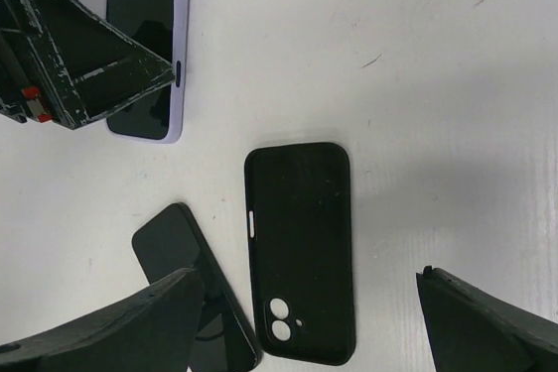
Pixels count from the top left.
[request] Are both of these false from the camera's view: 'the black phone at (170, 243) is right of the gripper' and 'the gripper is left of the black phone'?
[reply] Yes
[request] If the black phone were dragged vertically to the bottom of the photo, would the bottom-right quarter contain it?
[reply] No
